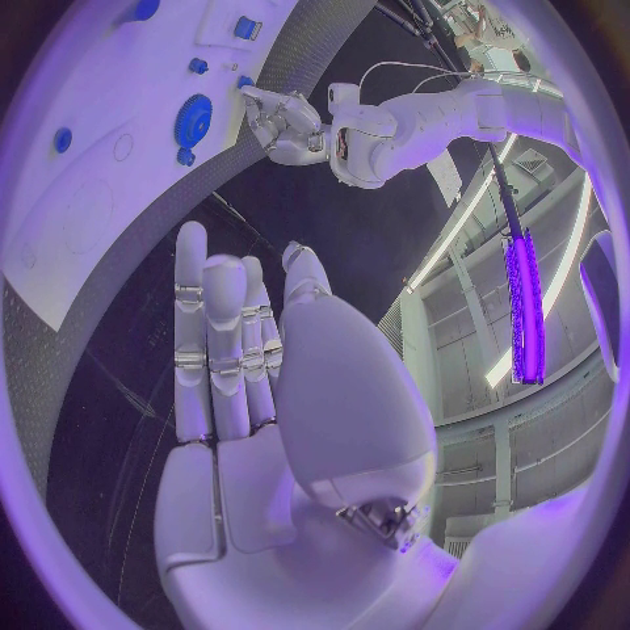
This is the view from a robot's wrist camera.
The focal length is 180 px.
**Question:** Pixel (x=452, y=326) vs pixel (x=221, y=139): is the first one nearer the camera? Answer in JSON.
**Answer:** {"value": false}

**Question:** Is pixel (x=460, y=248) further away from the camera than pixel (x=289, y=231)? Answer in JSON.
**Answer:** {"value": true}

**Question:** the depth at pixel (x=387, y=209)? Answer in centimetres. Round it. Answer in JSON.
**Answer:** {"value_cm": 95}

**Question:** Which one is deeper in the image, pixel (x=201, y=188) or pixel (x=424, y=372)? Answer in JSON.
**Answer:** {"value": "pixel (x=424, y=372)"}

